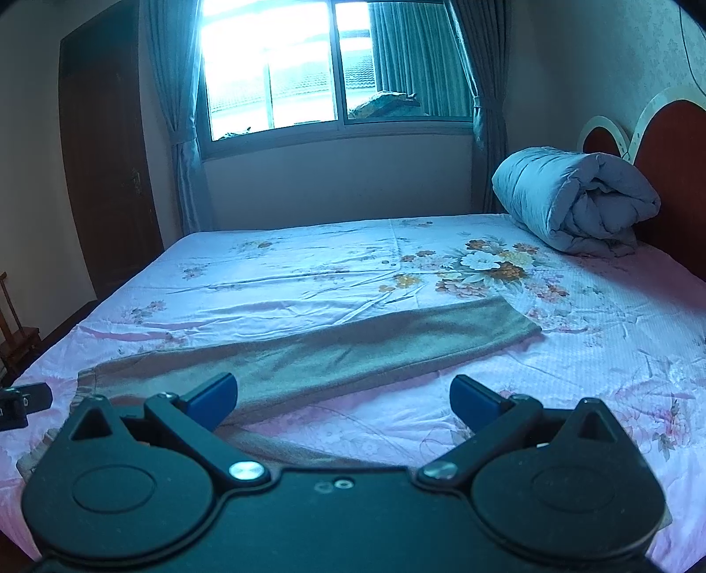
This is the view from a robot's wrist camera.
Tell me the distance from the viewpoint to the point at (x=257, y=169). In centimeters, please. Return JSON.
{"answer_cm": 172}
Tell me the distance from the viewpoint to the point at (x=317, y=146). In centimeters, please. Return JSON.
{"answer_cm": 167}
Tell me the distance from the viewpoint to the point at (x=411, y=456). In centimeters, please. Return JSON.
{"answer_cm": 35}
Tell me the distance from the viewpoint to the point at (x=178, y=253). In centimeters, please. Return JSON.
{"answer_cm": 120}
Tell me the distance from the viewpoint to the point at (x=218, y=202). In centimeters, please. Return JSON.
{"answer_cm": 179}
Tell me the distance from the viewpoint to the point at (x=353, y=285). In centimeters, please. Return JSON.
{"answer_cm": 79}
